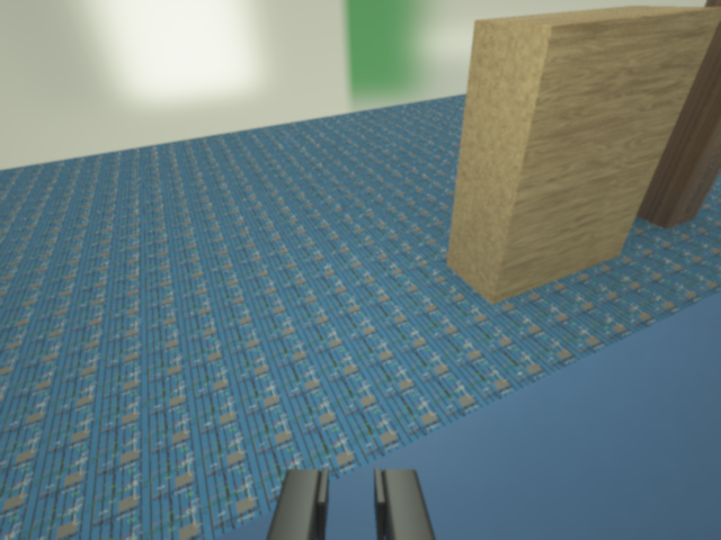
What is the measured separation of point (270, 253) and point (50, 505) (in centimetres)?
142.4

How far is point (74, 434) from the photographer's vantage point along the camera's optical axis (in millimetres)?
1379

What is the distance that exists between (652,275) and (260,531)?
2263 millimetres

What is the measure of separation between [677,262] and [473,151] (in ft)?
4.406

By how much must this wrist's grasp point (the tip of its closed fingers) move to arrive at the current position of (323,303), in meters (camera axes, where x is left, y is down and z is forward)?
(0.177, 0.102, 1.789)

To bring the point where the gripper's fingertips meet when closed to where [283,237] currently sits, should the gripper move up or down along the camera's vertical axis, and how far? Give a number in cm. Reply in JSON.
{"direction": "up", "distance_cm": 26.0}

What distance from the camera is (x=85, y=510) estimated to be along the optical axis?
117.4cm

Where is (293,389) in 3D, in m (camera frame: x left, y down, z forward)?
(0.259, 0.463, 1.496)

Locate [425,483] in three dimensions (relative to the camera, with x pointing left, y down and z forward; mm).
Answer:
(-68, 223, 404)

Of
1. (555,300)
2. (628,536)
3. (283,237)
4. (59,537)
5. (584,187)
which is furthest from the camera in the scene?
(283,237)

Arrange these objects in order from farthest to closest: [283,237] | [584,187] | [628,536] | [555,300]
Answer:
[283,237], [555,300], [584,187], [628,536]

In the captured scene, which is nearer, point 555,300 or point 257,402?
point 257,402

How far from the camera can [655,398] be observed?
0.473 metres

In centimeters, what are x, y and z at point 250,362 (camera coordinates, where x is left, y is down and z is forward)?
(45.7, 38.7, 161.3)

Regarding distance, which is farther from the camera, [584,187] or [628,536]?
[584,187]

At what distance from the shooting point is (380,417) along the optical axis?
54.52 inches

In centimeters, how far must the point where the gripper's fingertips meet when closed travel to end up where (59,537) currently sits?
150.9

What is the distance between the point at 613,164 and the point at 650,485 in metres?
1.638

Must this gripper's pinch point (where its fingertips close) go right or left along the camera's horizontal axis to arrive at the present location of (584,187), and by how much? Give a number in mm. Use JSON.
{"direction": "right", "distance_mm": 959}

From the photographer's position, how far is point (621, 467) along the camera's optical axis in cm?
40.9

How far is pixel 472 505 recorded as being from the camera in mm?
385

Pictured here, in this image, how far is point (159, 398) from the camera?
148.7 cm

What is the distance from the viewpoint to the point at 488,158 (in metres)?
1.581

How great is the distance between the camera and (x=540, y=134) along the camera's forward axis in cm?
138.6

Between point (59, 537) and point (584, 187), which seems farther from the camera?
point (584, 187)

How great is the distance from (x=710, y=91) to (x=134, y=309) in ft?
10.063

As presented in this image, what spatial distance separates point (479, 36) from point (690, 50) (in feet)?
2.698
